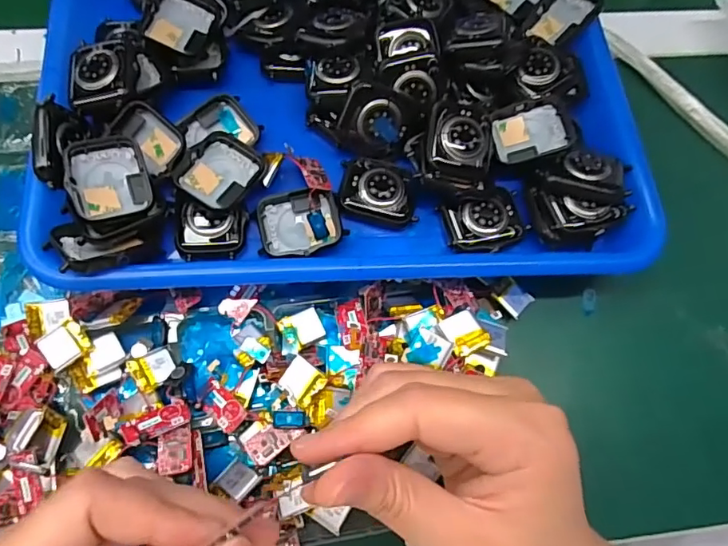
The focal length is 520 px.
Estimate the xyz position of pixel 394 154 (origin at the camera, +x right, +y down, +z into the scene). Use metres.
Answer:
(0.017, -0.067, 0.295)

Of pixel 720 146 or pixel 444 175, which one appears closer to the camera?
pixel 444 175

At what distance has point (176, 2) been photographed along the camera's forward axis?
28.9cm

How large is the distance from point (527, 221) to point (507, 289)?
0.039 metres

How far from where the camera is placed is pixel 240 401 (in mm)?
244

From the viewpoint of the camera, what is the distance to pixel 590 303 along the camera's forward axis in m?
0.308

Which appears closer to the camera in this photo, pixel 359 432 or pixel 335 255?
pixel 359 432

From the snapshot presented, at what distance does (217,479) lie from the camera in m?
0.235

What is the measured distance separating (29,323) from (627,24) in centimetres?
45.5

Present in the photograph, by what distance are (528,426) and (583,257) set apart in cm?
14.9

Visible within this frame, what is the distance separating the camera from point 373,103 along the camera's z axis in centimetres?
27.6

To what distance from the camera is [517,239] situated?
28.8 centimetres

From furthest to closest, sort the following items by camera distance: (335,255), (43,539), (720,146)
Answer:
(720,146) > (335,255) > (43,539)

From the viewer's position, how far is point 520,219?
0.290 m

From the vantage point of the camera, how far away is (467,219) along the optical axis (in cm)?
28.4

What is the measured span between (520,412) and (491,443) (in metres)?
0.014

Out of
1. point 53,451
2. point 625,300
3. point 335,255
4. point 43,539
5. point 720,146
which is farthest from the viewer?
point 720,146

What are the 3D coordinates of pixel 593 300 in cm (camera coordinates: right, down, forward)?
(13.0, 1.6, 30.9)

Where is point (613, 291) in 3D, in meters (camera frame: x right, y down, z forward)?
(0.144, 0.011, 0.316)

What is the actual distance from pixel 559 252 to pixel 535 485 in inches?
5.99

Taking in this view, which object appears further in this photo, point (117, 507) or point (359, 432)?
point (359, 432)

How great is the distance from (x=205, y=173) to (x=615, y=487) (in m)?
0.274

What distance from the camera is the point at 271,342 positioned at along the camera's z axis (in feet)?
0.849
